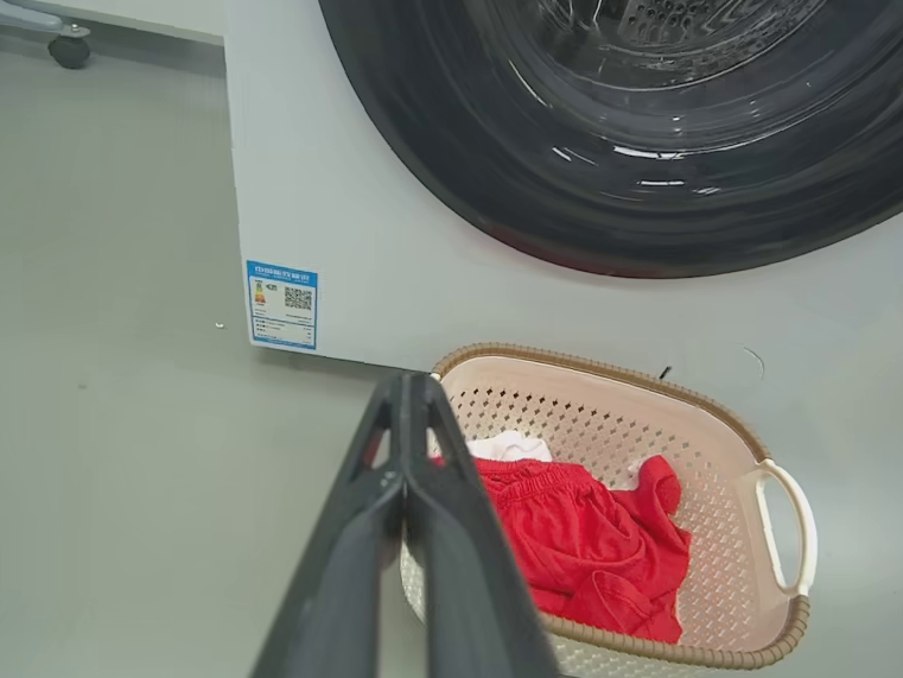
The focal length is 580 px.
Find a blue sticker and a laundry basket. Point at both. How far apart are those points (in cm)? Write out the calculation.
Blue sticker: at (284, 286), depth ≈ 55.7 cm
Laundry basket: at (610, 417), depth ≈ 52.9 cm
Difference in the image plane ≈ 33.0 cm
Depth difference = 55.7 - 52.9 = 2.8 cm
Distance = √(difference in the image plane² + depth difference²) = √(33.0² + 2.8²) = 33.1 cm
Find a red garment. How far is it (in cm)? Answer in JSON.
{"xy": [599, 542], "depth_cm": 46.9}
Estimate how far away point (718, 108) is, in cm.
41.0
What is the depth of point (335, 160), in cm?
45.6
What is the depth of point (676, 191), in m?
0.422
